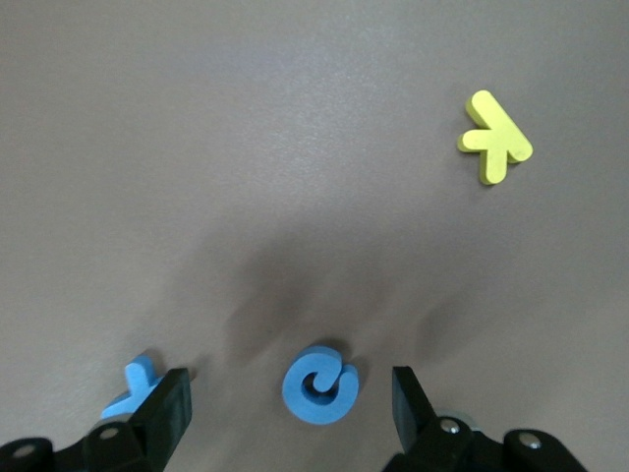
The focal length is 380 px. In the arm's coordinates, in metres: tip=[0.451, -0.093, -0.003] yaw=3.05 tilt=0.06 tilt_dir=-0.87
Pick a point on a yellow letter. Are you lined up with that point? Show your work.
Yellow letter: pixel (494, 147)
Where the gripper would land: (291, 376)
Error right in the image ≈ 0.083 m
Error up in the image ≈ 0.096 m
Image right, in the arm's axes = (cos(yaw), sin(yaw)) = (cos(3.05), sin(3.05)) = (-0.996, 0.091)
Image up, in the arm's axes = (-sin(yaw), cos(yaw)) = (-0.091, -0.996)
Move = error right · image right + error up · image up = 0.083 · (-0.996, 0.091) + 0.096 · (-0.091, -0.996) = (-0.091, -0.088) m
Target = tip + move = (0.451, -0.093) + (-0.091, -0.088) = (0.360, -0.181) m
Length of the move = √((-0.091)² + (-0.088)²) = 0.127 m
Lined up (within 0.02 m)? 0.127 ≥ 0.02, so no
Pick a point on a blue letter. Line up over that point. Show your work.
Blue letter: pixel (319, 383)
Where the gripper would land: (291, 376)
Error right in the image ≈ 0.012 m
Error up in the image ≈ -0.002 m
Image right, in the arm's axes = (cos(yaw), sin(yaw)) = (cos(3.05), sin(3.05)) = (-0.996, 0.091)
Image up, in the arm's axes = (-sin(yaw), cos(yaw)) = (-0.091, -0.996)
Move = error right · image right + error up · image up = 0.012 · (-0.996, 0.091) + (-0.002) · (-0.091, -0.996) = (-0.012, 0.003) m
Target = tip + move = (0.451, -0.093) + (-0.012, 0.003) = (0.439, -0.090) m
Length of the move = √((-0.012)² + 0.003²) = 0.012 m
Lined up before moving (within 0.02 m)? 0.012 < 0.02, so yes
